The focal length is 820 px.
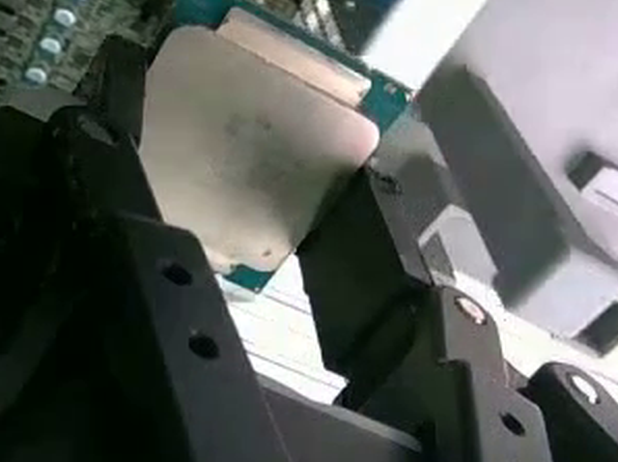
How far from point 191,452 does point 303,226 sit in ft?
0.31

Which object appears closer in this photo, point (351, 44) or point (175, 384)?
point (175, 384)

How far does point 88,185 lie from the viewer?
94 mm

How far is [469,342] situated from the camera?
11.5 centimetres

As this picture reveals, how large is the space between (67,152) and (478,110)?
0.892 feet

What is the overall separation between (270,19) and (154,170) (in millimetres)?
34

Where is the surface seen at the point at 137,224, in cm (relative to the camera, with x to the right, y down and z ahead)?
(-1.9, -0.1, 8.9)

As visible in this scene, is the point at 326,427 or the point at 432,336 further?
the point at 432,336

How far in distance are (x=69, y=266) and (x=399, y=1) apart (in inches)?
4.48

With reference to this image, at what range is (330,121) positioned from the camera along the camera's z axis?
144 mm

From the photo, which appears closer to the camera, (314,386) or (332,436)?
(332,436)

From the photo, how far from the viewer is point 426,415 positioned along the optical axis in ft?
0.34

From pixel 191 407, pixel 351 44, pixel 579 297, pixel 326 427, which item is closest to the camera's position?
pixel 191 407

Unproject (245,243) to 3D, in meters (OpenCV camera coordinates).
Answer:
(-0.012, 0.002, 0.157)

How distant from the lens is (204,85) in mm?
137

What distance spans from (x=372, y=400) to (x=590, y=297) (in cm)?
16.6

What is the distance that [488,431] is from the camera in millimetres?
94

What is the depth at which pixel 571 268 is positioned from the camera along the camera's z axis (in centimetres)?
26.0

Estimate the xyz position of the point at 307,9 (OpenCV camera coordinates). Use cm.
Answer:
(-0.1, -7.8, 28.7)

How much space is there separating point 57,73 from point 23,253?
0.26m

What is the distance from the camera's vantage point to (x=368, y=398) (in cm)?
12.3

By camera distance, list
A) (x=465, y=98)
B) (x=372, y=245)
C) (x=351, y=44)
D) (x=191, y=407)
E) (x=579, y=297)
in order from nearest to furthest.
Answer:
(x=191, y=407) → (x=372, y=245) → (x=351, y=44) → (x=579, y=297) → (x=465, y=98)

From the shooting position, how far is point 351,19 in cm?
24.1
